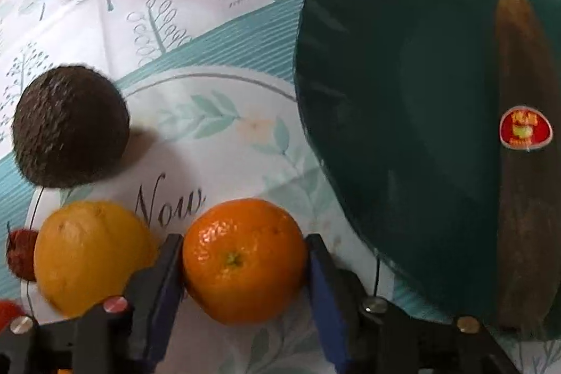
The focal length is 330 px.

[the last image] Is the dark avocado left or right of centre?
left
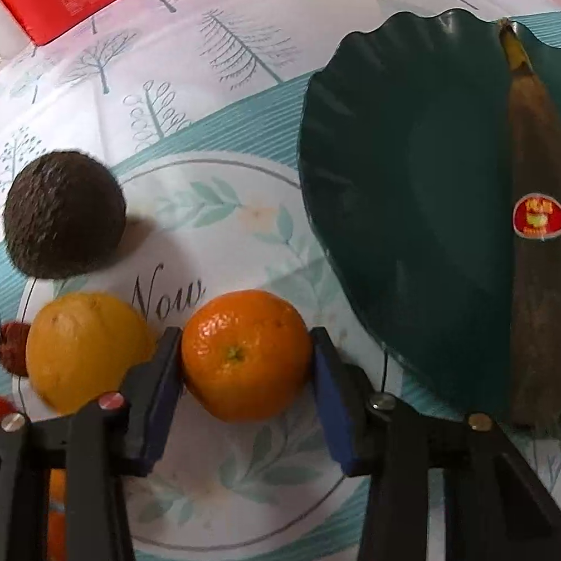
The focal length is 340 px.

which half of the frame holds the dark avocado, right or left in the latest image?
left
